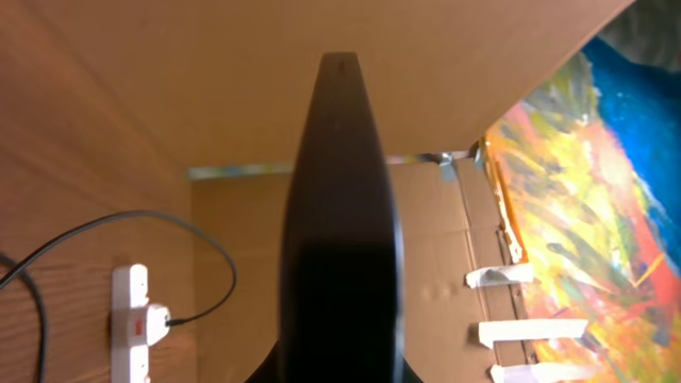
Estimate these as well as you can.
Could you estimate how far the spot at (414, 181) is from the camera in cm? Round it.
100 centimeters
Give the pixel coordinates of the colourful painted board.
(596, 192)
